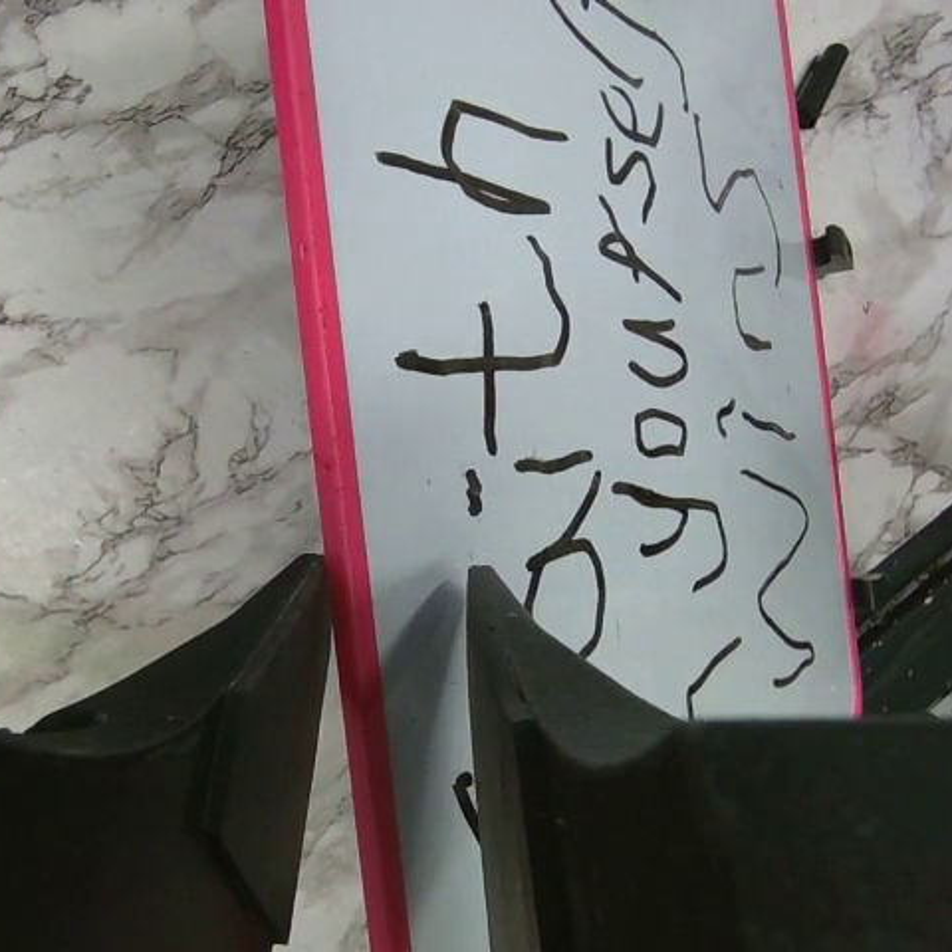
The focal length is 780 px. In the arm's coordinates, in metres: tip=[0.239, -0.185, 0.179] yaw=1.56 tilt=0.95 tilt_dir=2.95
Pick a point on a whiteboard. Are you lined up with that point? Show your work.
Whiteboard: pixel (562, 308)
Spot straight below the gripper: (390, 583)
Offset right in the picture ≈ 0.050 m
Offset up in the picture ≈ 0.065 m
Picture right, in the arm's axes = (cos(yaw), sin(yaw)) = (cos(1.56), sin(1.56)) = (0.011, 1.000)
Picture up, in the arm's axes = (-sin(yaw), cos(yaw)) = (-1.000, 0.011)
Move = offset right × picture right + offset up × picture up = 0.050 × (0.011, 1.000) + 0.065 × (-1.000, 0.011) = (-0.064, 0.051) m
Target = tip + move = (0.239, -0.185) + (-0.064, 0.051) = (0.175, -0.134) m
Distance to move = √((-0.064)² + 0.051²) = 0.082 m
Lined up (within 0.02 m)? 0.082 ≥ 0.02, so no
